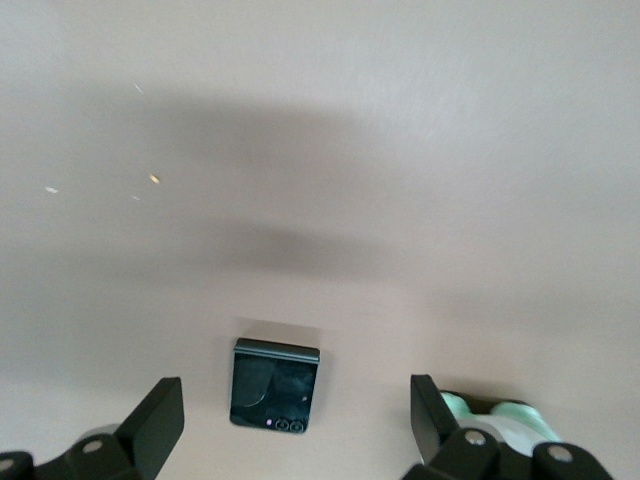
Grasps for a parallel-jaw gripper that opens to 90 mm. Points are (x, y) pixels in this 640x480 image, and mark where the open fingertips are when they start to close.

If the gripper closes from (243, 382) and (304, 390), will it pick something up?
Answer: No

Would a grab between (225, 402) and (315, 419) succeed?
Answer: Yes

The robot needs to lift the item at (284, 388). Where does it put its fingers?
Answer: [[223, 379], [324, 393]]

